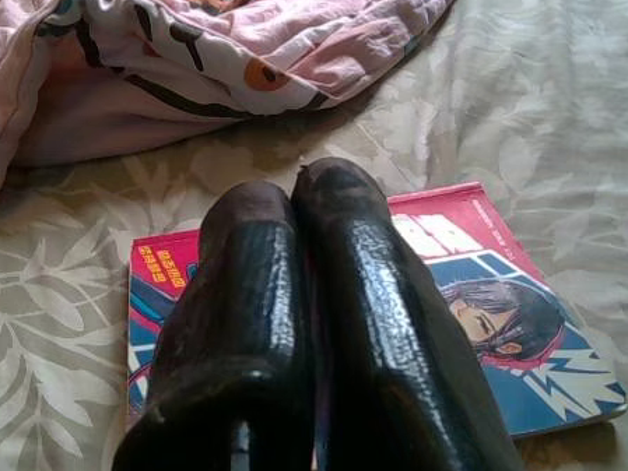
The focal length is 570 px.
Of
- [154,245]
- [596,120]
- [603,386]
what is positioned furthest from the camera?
[596,120]

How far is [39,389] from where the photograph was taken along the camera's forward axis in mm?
260

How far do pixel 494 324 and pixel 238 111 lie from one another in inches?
8.06

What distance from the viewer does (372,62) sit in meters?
0.390

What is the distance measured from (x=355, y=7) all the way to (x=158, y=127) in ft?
0.615

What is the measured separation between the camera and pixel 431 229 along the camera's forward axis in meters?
0.312

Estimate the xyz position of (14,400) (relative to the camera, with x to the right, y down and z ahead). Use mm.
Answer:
(-142, 78, 257)

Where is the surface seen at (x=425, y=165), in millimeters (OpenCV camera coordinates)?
(69, -44, 353)

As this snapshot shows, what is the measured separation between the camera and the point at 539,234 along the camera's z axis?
315 mm

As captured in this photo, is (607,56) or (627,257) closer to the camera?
(627,257)

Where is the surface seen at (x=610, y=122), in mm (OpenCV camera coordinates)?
(193, -75, 375)

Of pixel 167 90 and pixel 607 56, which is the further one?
pixel 607 56

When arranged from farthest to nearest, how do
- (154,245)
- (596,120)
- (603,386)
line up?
(596,120)
(154,245)
(603,386)

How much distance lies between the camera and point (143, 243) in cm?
30.3

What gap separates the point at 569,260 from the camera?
0.303m

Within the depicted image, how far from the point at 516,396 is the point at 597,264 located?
0.101 meters

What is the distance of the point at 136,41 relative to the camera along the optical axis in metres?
0.331

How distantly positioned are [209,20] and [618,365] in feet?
1.092

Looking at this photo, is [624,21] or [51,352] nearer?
[51,352]

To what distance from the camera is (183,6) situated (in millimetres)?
444

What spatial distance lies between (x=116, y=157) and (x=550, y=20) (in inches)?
14.18

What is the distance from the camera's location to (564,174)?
1.134 ft

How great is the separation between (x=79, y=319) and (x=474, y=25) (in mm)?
372
